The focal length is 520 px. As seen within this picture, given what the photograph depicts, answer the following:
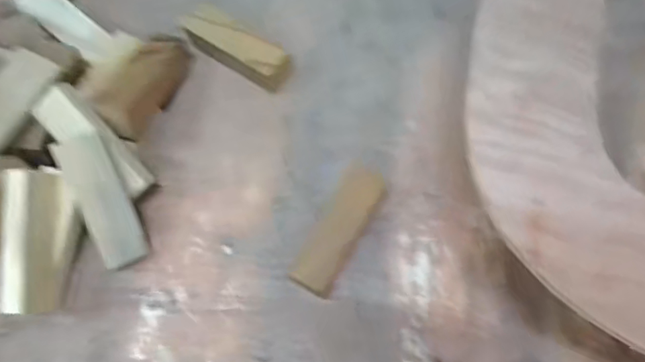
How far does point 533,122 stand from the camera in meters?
0.401

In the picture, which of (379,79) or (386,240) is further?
(379,79)

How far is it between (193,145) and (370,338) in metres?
0.276

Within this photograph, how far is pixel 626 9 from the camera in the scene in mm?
601

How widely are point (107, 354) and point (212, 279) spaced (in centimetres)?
11.7

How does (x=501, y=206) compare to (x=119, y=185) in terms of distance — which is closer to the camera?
(x=501, y=206)

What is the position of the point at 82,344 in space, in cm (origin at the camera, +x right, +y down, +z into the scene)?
(-22.7, 15.5, 49.9)

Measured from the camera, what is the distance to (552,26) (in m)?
0.425

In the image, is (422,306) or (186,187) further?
(186,187)

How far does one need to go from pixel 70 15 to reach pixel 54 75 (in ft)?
0.374

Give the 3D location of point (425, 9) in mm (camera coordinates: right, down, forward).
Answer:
(125, -209, 630)

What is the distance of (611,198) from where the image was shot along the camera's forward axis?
14.63 inches

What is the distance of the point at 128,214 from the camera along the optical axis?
51.4 centimetres

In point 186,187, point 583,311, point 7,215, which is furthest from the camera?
point 186,187

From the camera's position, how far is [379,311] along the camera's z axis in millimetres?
490

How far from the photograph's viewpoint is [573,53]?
0.416m

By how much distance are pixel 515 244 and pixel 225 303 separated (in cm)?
28.2

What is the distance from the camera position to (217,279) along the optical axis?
51.9 centimetres

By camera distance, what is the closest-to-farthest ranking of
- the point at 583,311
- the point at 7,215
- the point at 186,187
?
the point at 583,311 → the point at 7,215 → the point at 186,187

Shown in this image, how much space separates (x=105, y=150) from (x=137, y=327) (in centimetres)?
17.4

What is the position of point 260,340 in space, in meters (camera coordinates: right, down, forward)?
(-0.059, 0.151, 0.493)

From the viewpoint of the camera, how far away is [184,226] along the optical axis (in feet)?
1.782

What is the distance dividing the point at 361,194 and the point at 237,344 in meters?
0.187
